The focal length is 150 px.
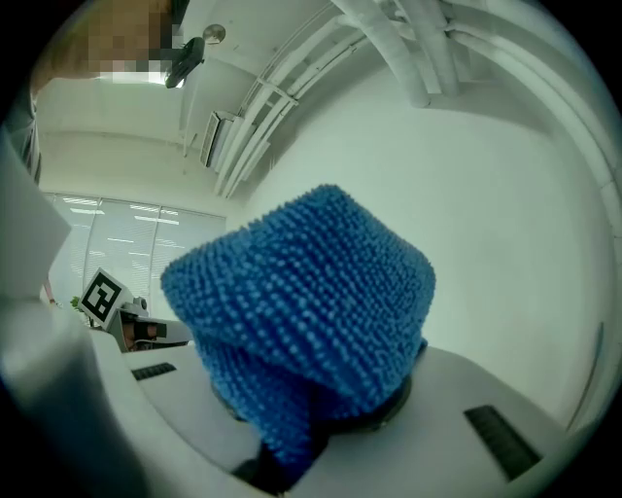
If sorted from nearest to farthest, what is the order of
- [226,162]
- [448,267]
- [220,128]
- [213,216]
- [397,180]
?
[448,267] < [397,180] < [220,128] < [226,162] < [213,216]

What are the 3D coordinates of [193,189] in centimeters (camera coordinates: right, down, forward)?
(-196.7, -98.7, 194.8)

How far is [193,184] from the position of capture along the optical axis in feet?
6.400

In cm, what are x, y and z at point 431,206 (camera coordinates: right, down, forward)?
(49.4, -17.5, 50.3)

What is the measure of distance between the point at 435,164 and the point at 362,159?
1.344 ft

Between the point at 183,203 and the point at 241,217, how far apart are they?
1.010m

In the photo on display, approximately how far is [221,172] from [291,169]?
1.209 meters

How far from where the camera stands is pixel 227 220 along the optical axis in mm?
2308

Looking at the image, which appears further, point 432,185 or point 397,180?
point 397,180

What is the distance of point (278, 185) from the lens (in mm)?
1549

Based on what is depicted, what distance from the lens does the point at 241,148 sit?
1529mm

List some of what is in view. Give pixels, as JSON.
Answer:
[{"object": "blue cloth", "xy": [311, 320]}]

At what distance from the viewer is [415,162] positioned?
21.59 inches

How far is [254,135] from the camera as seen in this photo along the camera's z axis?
1330 millimetres

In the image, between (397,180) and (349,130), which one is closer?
(397,180)

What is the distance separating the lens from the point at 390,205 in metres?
0.640

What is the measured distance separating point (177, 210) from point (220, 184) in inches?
31.22

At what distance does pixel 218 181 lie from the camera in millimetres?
1938
